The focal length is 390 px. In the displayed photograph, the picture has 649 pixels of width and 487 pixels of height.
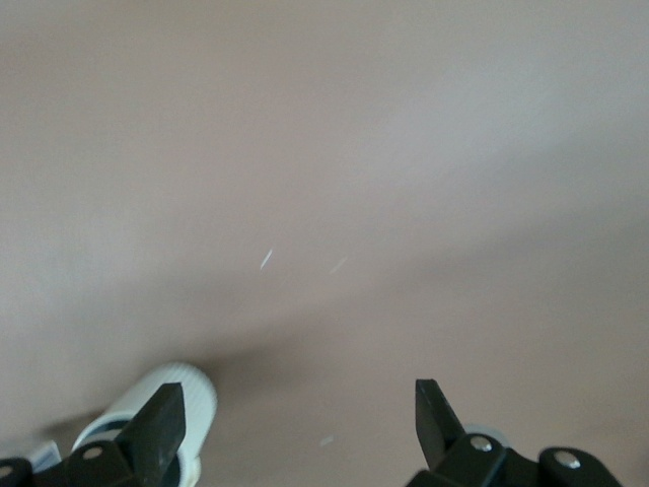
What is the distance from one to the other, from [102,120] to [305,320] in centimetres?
25.1

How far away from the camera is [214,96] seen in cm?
34.1

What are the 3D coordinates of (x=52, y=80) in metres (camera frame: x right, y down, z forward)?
(-0.236, -0.141, 0.334)

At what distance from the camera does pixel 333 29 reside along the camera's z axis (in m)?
0.339

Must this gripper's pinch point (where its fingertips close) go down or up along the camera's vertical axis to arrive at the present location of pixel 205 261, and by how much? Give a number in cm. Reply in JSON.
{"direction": "up", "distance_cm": 4.5}

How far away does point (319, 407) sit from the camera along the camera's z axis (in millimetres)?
371

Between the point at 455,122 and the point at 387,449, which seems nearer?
the point at 455,122

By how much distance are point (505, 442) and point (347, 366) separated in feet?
0.563

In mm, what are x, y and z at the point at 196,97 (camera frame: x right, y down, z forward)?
(-114, -128, 341)

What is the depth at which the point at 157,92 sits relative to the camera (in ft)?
1.110

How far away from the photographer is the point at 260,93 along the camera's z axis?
0.343 metres

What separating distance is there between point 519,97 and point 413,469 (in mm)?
362

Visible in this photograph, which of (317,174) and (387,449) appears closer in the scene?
(317,174)

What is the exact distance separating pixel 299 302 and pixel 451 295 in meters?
0.141

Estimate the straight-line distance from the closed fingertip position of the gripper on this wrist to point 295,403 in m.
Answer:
0.226

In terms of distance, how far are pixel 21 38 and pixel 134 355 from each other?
290 millimetres

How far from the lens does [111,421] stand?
28.5 cm

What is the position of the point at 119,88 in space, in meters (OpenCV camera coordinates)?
(-0.180, -0.135, 0.336)

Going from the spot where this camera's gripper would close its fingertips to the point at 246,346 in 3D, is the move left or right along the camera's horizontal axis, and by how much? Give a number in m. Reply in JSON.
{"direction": "left", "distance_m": 0.063}

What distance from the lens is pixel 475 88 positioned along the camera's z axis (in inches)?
13.67

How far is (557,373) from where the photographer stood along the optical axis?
37.5 centimetres

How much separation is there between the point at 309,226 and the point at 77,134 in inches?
8.56

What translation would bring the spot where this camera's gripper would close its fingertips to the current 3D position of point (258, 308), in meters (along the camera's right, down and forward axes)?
(-0.052, -0.001, 0.197)

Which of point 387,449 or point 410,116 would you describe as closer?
point 410,116

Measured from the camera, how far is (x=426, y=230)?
35.8 centimetres
